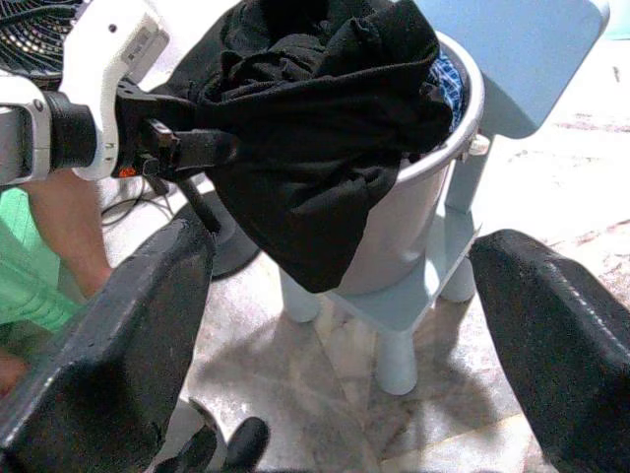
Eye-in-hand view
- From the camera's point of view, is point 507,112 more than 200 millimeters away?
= Yes.
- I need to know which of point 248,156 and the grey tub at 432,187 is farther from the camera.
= grey tub at 432,187
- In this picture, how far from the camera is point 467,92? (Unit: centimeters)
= 44.3
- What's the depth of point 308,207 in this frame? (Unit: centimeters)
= 37.1
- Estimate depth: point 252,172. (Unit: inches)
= 14.6
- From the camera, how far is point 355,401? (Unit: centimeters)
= 81.6
